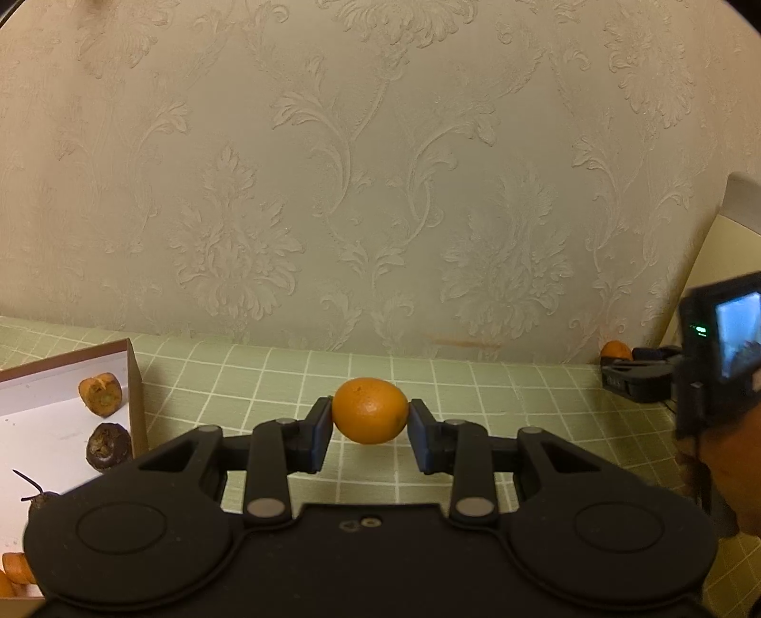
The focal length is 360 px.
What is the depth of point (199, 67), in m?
0.221
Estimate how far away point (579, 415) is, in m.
0.276
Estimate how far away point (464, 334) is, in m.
0.352
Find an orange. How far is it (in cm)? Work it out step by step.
Pixel: (371, 410)
Opposite edges: (370, 377), (370, 444)
Apparent span = 444 - 377 = 67 px
Actual span: about 2.8 cm
Depth = focal length * actual span / apparent span = 360 * 2.8 / 67 = 15.0 cm
